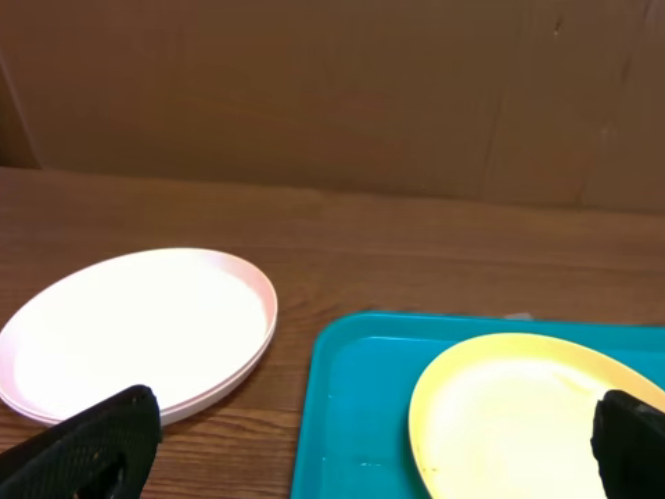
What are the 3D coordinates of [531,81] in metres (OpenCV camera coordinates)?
(0.242, -0.205, 0.524)

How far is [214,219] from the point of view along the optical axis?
53.1 cm

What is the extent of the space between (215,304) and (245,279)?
0.106 ft

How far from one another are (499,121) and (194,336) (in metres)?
0.439

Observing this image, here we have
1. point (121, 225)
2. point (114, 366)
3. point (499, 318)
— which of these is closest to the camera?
point (114, 366)

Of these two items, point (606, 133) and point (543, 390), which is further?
point (606, 133)

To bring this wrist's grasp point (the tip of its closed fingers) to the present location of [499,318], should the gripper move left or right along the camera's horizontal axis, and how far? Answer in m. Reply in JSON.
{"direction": "right", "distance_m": 0.140}

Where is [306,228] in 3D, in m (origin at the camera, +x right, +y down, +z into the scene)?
(-0.028, -0.025, 0.522)

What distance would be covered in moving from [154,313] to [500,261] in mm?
339

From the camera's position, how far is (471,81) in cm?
53.2

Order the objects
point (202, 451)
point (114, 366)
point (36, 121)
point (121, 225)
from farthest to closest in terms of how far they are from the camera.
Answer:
point (36, 121), point (121, 225), point (114, 366), point (202, 451)

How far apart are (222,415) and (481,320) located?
0.207 meters

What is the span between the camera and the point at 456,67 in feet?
1.725

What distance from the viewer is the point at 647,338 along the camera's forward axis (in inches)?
13.74

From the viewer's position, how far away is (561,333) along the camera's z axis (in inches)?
14.11

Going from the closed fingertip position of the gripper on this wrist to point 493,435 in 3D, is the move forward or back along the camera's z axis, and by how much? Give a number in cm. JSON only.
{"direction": "forward", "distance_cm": 18.3}

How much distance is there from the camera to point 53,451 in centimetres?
7.0

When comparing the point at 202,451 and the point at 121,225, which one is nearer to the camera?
the point at 202,451

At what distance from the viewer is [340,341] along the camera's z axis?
1.150 feet

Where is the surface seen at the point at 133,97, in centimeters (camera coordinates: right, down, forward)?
(-24.5, -18.9, 58.6)

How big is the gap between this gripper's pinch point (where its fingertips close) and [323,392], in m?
0.223

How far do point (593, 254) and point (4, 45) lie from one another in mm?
733

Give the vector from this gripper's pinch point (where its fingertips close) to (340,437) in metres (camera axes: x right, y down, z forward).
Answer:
(-0.004, 0.083, 0.185)

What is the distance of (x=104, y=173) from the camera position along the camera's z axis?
2.124ft

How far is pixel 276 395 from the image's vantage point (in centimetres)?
31.1

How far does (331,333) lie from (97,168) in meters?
0.468

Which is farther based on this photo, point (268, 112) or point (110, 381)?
point (268, 112)
